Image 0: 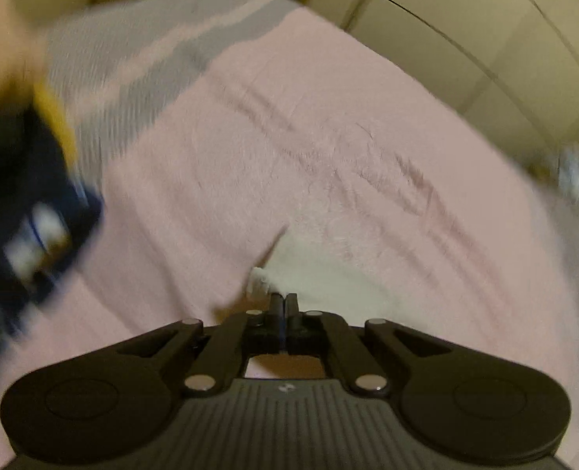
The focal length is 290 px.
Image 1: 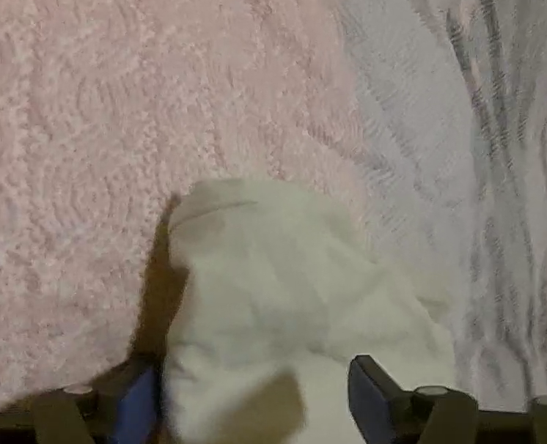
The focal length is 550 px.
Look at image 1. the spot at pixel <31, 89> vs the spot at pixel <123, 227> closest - the spot at pixel <31, 89>
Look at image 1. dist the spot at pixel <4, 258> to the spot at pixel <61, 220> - 1.7 cm
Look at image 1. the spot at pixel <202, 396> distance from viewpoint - 13.0 cm
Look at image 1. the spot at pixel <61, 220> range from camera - 12.0 cm
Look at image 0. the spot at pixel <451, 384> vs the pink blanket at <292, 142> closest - the spot at pixel <451, 384>
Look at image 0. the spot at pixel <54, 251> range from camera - 15.1 cm
